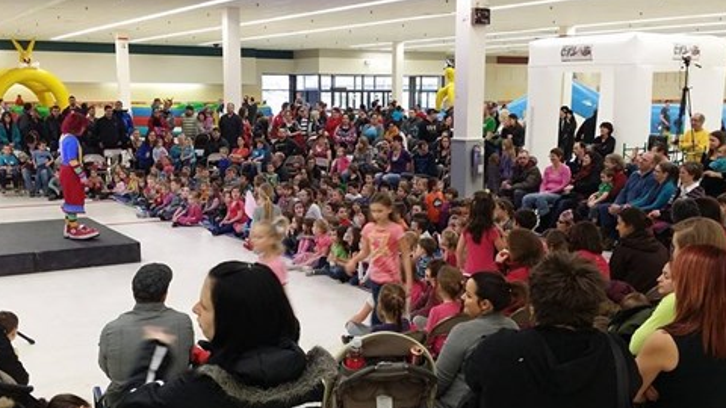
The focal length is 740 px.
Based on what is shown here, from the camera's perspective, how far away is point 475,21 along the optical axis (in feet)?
32.9

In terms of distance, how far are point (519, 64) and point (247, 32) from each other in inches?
632

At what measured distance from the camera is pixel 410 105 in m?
33.6

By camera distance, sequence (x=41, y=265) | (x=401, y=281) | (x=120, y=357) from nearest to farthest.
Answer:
(x=120, y=357)
(x=401, y=281)
(x=41, y=265)

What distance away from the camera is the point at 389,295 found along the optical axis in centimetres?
417

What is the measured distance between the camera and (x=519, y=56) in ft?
113

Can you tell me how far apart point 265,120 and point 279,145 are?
109 inches

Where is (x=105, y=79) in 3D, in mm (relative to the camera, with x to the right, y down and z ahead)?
(-9767, -4726, 27654)

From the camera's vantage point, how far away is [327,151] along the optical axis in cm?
1242

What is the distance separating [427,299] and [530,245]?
1.34 m

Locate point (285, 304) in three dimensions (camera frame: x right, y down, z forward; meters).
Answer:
(-0.19, 0.25, 1.80)

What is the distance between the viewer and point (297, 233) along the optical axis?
8399 millimetres

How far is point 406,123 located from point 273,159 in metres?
4.86

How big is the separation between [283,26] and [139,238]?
12689 millimetres

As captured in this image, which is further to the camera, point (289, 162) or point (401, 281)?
point (289, 162)

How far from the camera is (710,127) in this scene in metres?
13.0

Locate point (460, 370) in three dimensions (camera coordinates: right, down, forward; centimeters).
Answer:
(38, 64, 285)

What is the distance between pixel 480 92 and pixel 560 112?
310 centimetres

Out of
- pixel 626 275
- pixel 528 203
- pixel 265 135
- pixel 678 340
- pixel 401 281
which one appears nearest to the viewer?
pixel 678 340

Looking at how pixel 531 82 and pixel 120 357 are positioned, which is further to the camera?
pixel 531 82

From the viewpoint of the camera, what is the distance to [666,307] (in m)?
2.47

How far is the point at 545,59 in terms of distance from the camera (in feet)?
41.1
